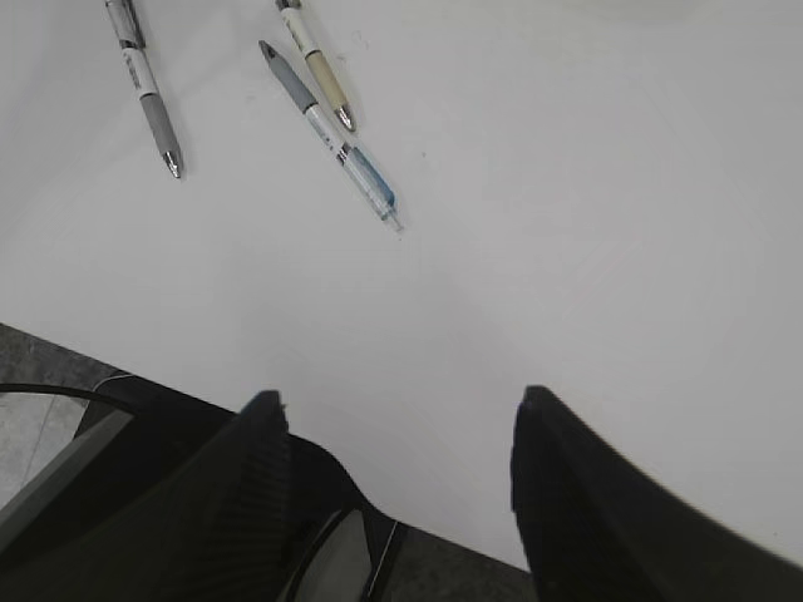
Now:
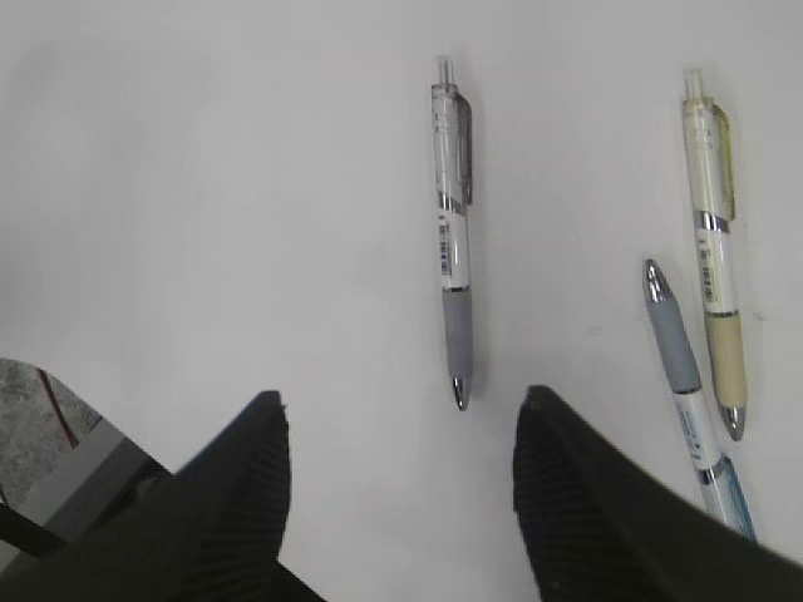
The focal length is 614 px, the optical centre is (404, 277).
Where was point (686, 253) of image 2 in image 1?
[280, 30]
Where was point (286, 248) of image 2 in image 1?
[32, 117]
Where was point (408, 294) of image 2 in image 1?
[123, 117]
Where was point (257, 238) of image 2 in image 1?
[11, 117]
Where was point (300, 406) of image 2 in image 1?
[68, 225]
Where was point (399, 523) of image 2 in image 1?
[163, 284]
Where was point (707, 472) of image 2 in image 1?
[340, 154]
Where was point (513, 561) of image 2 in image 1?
[251, 278]
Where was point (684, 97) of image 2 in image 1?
out of view
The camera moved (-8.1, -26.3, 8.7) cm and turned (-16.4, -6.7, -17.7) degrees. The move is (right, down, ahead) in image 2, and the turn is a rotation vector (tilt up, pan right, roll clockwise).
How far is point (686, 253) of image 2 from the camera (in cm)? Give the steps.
Same point in image 1: (280, 30)
Lens distortion: small
With the camera's turn undone = (280, 30) rotated by (16.4, 6.7, 17.7) degrees = (461, -223)
Parallax in y = -223 - 253 = -476 px
Pixels from centre = -223 - 277 = -500 px
Depth = (focal length · move down - pixels from centre · move ahead) / parallax = (614 · (-26.3) - (-500) · 8.7) / (-476) = (-16148.2 - (-4350)) / (-476) = -11798.2 / (-476) = 24.8 cm
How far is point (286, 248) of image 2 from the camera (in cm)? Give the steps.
Same point in image 1: (32, 117)
Lens distortion: small
With the camera's turn undone = (32, 117) rotated by (16.4, 6.7, 17.7) degrees = (175, -183)
Parallax in y = -183 - 248 = -431 px
Pixels from centre = -183 - 277 = -460 px
Depth = (focal length · move down - pixels from centre · move ahead) / parallax = (614 · (-26.3) - (-460) · 8.7) / (-431) = (-16148.2 - (-4002)) / (-431) = -12146.2 / (-431) = 28.2 cm
